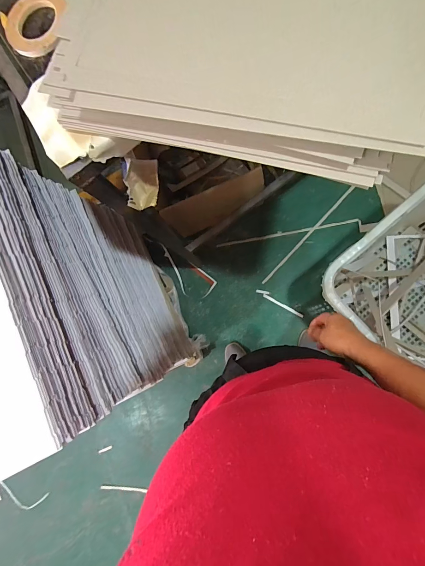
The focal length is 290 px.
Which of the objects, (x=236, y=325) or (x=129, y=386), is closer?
(x=129, y=386)

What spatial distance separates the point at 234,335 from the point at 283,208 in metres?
0.612

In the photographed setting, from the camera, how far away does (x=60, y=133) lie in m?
0.500

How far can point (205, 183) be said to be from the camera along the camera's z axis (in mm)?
1336

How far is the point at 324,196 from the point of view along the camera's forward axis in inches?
49.95

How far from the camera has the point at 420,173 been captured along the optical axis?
1.199 meters

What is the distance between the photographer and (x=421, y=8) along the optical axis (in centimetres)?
34.8

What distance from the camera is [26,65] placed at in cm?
52.9

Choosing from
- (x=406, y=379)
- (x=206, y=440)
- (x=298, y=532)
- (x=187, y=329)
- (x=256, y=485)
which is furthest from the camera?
(x=187, y=329)

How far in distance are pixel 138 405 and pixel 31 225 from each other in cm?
98.9

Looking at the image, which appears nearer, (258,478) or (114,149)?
(258,478)

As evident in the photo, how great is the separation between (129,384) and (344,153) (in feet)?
2.117

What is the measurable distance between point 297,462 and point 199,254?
117.4cm

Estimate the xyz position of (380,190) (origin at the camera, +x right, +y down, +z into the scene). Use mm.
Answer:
(753, -418, 1280)

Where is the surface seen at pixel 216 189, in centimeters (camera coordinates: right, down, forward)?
(1.7, -35.5, 110.1)

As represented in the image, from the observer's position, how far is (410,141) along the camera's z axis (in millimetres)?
334

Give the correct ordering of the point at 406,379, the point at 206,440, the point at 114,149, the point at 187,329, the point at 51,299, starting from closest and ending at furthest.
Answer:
the point at 206,440 < the point at 406,379 < the point at 114,149 < the point at 51,299 < the point at 187,329

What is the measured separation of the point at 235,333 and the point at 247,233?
0.459 m

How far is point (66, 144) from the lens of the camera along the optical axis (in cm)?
48.0

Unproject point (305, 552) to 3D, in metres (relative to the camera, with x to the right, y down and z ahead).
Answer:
(0.048, 0.137, 0.151)

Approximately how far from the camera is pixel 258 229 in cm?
133.7

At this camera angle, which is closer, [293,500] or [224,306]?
[293,500]

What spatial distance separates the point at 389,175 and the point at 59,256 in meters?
1.341
